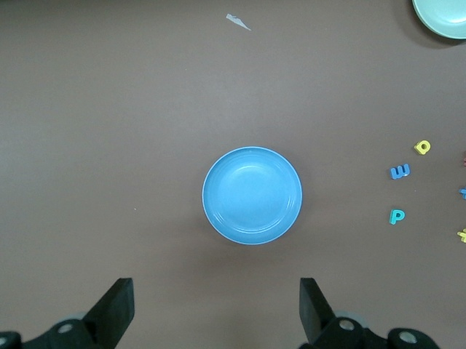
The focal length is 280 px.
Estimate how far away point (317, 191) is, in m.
0.579
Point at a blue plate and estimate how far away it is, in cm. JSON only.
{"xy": [444, 16], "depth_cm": 53.1}
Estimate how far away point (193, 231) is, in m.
0.591
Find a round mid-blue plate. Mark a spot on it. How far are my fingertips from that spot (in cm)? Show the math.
Where the fingertips would meet: pixel (217, 284), depth ≈ 16.4 cm
Round mid-blue plate: pixel (251, 190), depth ≈ 57.5 cm
Ahead = object depth − fingertip depth = 57.5 − 16.4 = 41.1 cm
Right of the fingertips ≈ 4.4 cm
Down from the fingertips ≈ -3.5 cm
Distance = √(ahead² + right² + down²) = √(41.1² + 4.4² + (-3.5)²) = 41.5 cm
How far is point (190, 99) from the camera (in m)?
0.562
